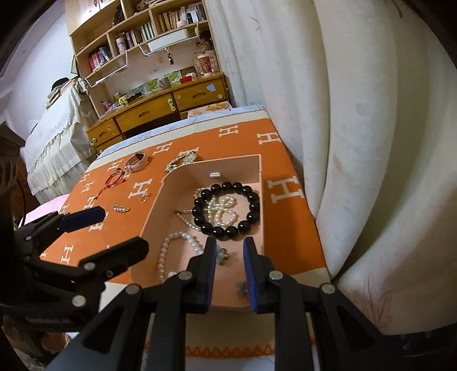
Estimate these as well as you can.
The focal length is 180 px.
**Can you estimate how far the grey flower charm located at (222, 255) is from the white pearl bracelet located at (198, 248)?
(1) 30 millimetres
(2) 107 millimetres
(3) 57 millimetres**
1

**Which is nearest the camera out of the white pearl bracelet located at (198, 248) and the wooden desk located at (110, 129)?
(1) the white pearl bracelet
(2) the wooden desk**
1

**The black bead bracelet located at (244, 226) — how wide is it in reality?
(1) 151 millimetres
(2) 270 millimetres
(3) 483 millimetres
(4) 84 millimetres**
4

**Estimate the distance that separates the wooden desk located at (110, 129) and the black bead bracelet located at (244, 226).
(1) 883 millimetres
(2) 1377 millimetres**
2

